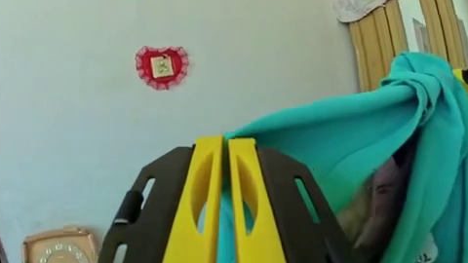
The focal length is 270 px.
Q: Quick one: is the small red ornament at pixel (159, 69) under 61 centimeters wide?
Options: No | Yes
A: Yes
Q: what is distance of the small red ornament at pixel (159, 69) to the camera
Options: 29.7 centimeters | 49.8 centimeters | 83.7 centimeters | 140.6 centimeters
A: 140.6 centimeters
